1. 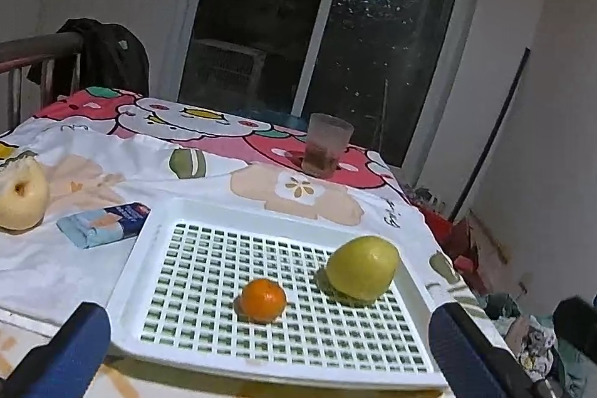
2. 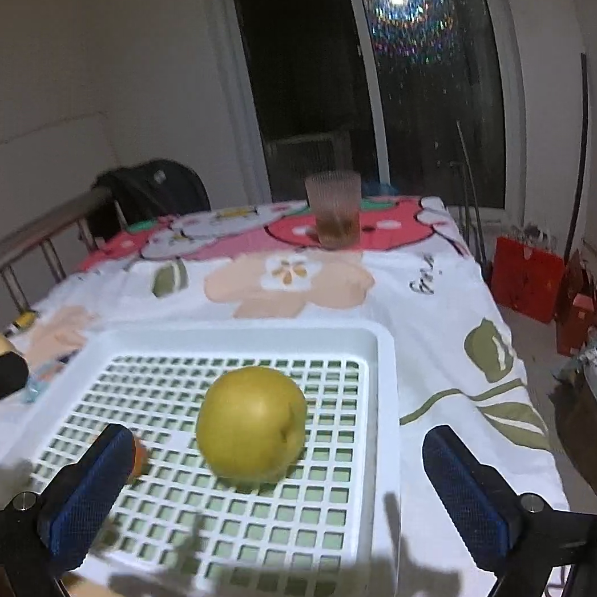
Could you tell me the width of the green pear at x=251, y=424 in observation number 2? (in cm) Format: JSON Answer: {"value_cm": 6.5}
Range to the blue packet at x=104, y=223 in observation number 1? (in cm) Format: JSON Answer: {"value_cm": 39.5}
